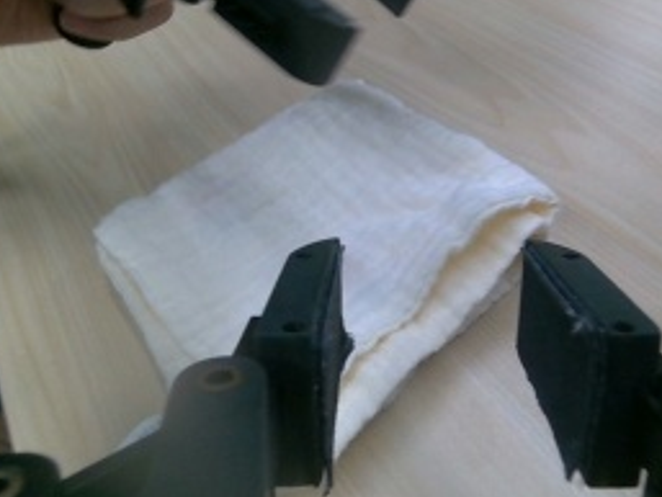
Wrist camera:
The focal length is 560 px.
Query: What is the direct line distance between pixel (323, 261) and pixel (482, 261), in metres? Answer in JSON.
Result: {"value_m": 0.104}
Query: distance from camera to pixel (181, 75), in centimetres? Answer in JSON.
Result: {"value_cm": 35.0}
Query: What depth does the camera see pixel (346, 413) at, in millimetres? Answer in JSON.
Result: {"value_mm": 171}
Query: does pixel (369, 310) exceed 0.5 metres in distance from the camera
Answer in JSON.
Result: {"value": false}
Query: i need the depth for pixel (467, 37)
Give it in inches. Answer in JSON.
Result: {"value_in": 12.2}
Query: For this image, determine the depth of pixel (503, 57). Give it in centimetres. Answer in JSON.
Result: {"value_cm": 28.9}
